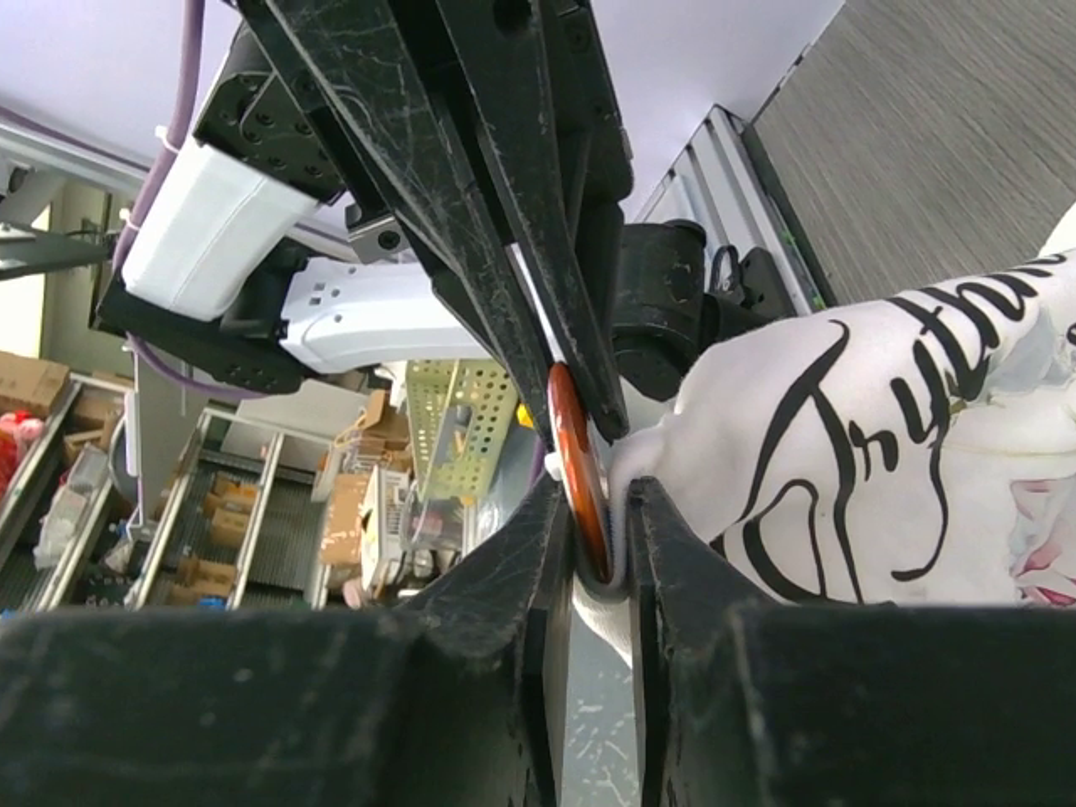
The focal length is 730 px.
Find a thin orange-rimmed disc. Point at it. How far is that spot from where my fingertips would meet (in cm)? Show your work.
Where the fingertips would meet: at (602, 488), depth ~ 14.9 cm
Thin orange-rimmed disc: at (567, 411), depth ~ 13.5 cm
Ahead = object depth - fingertip depth = 13.5 - 14.9 = -1.4 cm
Right of the fingertips ~ -0.6 cm
Down from the fingertips ~ -1.6 cm
Distance = sqrt(ahead**2 + right**2 + down**2) = sqrt((-1.4)**2 + (-0.6)**2 + (-1.6)**2) = 2.2 cm
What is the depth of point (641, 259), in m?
0.40
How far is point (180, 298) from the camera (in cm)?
40.3
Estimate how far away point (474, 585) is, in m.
0.09
